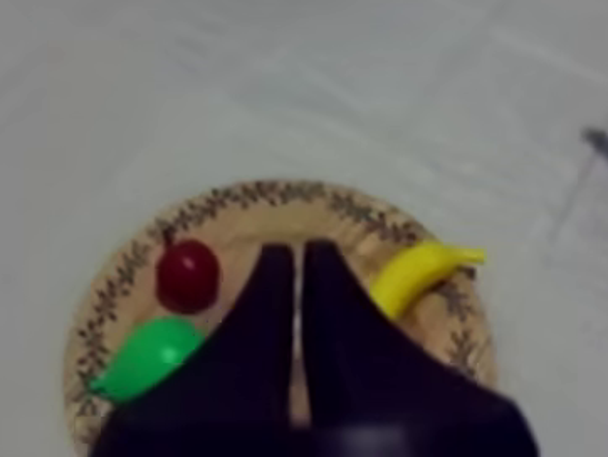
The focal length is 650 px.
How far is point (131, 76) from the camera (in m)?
0.706
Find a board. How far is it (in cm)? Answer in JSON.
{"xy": [279, 194], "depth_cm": 58.7}
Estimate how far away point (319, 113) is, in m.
0.648
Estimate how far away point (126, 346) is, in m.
0.443
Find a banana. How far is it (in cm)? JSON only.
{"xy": [422, 274], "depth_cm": 48.0}
